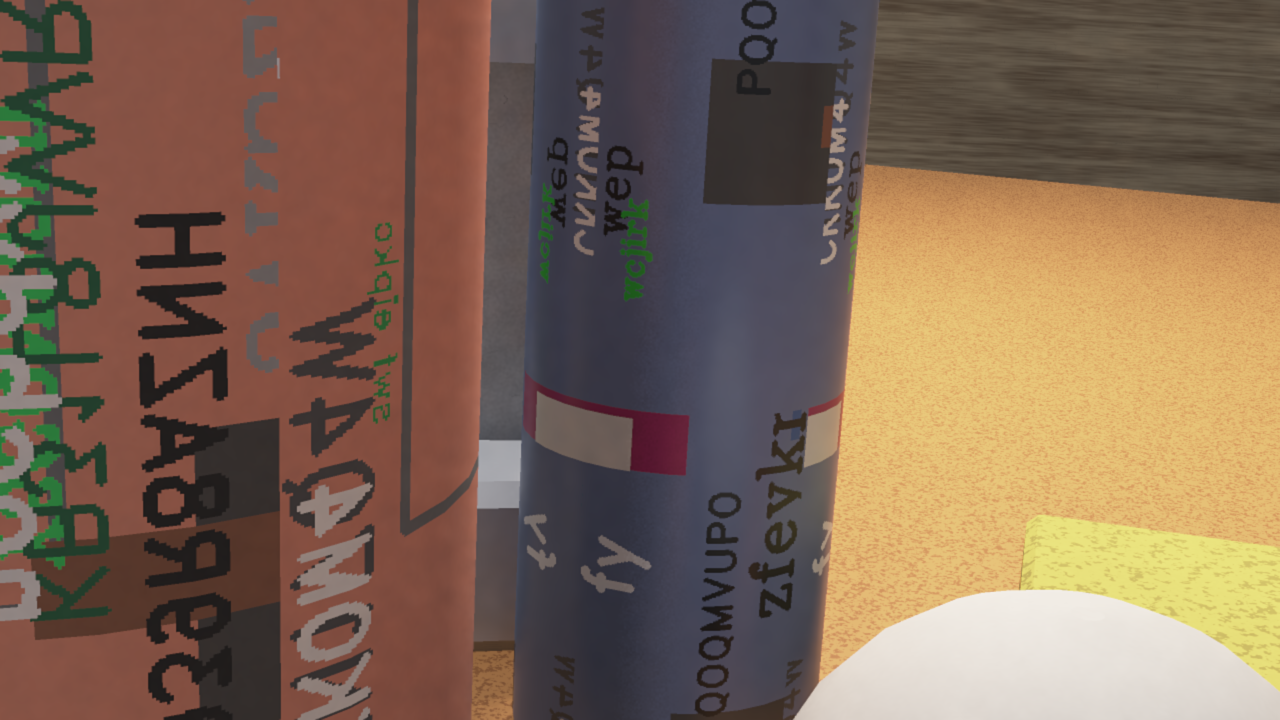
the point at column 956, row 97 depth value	255 cm
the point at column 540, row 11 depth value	22 cm
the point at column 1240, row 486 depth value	42 cm
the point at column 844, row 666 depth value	16 cm
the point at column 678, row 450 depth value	22 cm
